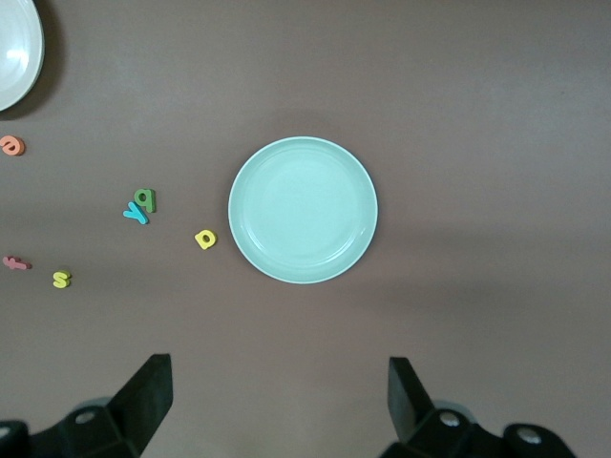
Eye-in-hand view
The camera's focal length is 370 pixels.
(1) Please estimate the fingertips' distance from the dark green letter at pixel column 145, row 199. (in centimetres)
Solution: approximately 42.0 cm
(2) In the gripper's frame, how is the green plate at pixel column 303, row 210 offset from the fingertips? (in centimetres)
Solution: right 0.8 cm, up 4.7 cm and forward 35.6 cm
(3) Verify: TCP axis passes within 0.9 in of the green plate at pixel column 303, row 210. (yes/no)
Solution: no
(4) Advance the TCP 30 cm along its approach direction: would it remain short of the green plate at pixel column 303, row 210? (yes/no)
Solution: yes
